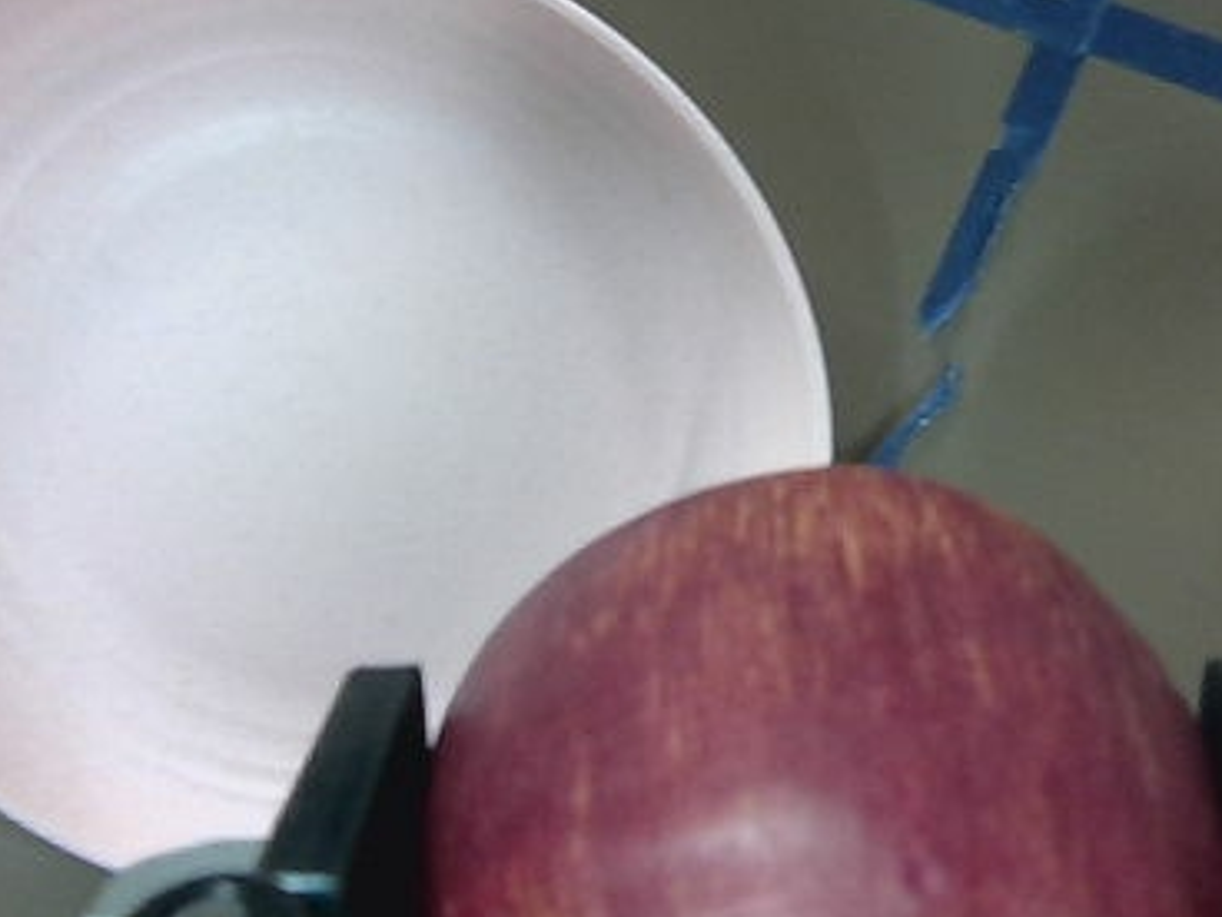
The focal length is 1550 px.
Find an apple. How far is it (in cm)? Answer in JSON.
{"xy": [828, 845], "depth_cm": 11.0}
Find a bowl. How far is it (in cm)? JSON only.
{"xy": [260, 270], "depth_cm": 29.8}
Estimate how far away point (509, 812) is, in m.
0.122
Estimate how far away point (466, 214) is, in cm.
29.2
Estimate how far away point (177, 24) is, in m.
0.274
